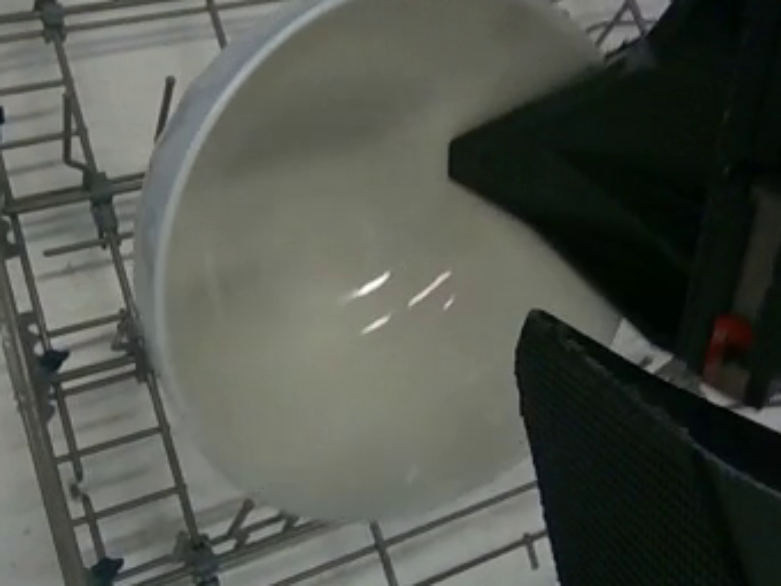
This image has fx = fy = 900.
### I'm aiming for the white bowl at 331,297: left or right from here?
Right

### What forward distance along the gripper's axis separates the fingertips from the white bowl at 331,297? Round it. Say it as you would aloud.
Six centimetres

